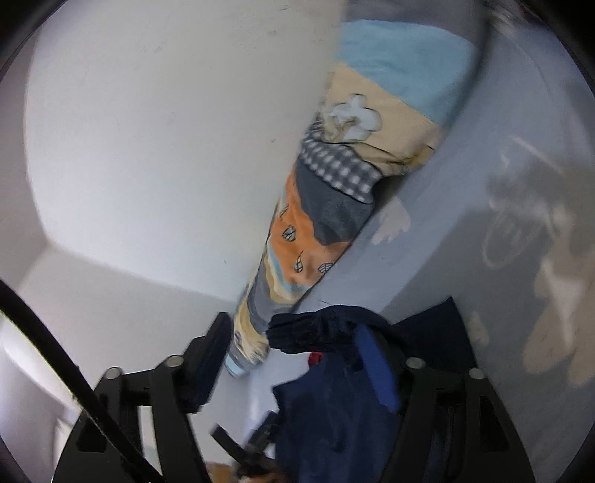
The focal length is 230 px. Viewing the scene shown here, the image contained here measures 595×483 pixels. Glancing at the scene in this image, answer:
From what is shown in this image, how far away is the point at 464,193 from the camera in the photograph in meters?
0.20

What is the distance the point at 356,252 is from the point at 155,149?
92.0 cm

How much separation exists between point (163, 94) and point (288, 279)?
85.1 cm

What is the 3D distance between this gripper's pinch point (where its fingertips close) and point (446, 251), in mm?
204

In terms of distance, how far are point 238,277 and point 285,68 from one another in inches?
45.57

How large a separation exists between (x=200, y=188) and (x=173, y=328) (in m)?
0.87

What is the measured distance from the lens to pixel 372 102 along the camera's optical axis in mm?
260

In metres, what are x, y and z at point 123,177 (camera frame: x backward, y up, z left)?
(-0.834, 0.379, 0.830)

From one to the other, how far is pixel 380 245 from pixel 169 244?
117.0 centimetres

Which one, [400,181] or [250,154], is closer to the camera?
[400,181]

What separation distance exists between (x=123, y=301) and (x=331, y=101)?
1579mm

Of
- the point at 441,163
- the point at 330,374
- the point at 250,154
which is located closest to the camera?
the point at 441,163

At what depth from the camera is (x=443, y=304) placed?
21.1cm

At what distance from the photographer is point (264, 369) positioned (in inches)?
34.22

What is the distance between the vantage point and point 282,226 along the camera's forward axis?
1.736 ft

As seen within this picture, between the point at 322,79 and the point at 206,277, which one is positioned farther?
the point at 206,277

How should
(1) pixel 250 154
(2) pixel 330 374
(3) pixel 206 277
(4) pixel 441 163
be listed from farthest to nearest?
(3) pixel 206 277, (1) pixel 250 154, (2) pixel 330 374, (4) pixel 441 163

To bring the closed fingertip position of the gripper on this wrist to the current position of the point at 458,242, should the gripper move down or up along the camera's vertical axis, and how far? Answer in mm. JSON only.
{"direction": "up", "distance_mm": 52}

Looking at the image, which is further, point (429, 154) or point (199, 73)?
point (199, 73)

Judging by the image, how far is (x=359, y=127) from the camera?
0.951 ft

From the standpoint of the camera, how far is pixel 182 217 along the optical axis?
104.8 cm

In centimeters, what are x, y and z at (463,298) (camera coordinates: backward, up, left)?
(-18.9, -4.5, -17.5)

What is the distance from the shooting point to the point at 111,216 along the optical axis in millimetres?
965

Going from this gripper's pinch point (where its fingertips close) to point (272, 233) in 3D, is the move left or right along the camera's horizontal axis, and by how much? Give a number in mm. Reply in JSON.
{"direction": "left", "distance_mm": 57}

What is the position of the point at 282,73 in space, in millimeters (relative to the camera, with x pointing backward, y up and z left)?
(-640, 661, 47)

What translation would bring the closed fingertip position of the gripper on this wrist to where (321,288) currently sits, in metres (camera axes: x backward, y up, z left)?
(-0.400, -0.039, -0.061)

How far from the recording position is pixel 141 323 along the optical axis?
115.2 cm
